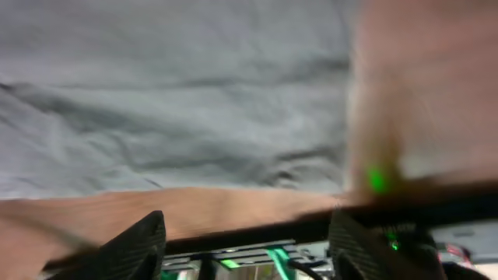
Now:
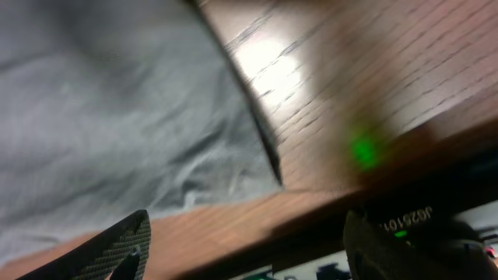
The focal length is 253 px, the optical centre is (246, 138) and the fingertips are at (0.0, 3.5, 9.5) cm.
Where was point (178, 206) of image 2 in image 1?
[270, 186]
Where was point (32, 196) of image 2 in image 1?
[171, 154]
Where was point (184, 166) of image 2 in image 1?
[285, 162]
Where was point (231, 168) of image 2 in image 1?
[321, 173]
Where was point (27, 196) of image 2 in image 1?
[168, 153]
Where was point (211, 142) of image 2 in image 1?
[314, 154]
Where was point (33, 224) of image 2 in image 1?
[162, 172]
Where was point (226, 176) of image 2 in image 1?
[315, 176]
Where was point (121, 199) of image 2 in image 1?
[234, 172]
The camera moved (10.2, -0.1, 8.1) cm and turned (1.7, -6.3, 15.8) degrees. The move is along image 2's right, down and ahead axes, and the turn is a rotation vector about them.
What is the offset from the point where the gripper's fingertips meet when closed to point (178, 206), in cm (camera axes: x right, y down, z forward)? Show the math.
Same point in image 1: (270, 186)
Lens distortion: small
Corrected for the turn = (270, 186) rotated by (-1.7, 6.3, -15.8) degrees = (312, 182)
Parallax in x = 312 - 178 = 134 px
Pixels from centre = 312 - 246 = 66 px
Depth = (focal length · move right - pixels from centre · move ahead) / parallax = (253 · 10.2 - 66 · 8.1) / 134 = (2580.6 - 534.6) / 134 = 2046 / 134 = 15.3 cm
Right of the camera = (x - centre x) · depth / focal length = (178 - 246) · 15.3 / 253 = -4.1 cm
Down from the camera = (y - centre y) · depth / focal length = (206 - 138) · 15.3 / 253 = 4.1 cm
Offset = (right, down, depth) - fingertips = (-4.1, 4.1, 15.3) - (0.0, 3.5, 9.5) = (-4.1, 0.6, 5.8) cm
Between the fingers? no
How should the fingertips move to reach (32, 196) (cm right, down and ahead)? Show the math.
Same point in image 1: (171, 154)
Lens distortion: small
Corrected for the turn = (171, 154) rotated by (-1.7, 6.3, -15.8) degrees = (208, 177)
Parallax in x = 208 - 32 = 176 px
Pixels from centre = 208 - 246 = -38 px
Depth = (focal length · move right - pixels from centre · move ahead) / parallax = (253 · 10.2 - (-38) · 8.1) / 176 = (2580.6 - (-307.8)) / 176 = 2888.4 / 176 = 16.4 cm
Right of the camera ≈ -14.1 cm
Down from the camera ≈ 3.8 cm
Offset = (right, down, depth) - fingertips = (-14.1, 3.8, 16.4) - (0.0, 3.5, 9.5) = (-14.1, 0.3, 6.9) cm
Between the fingers? no
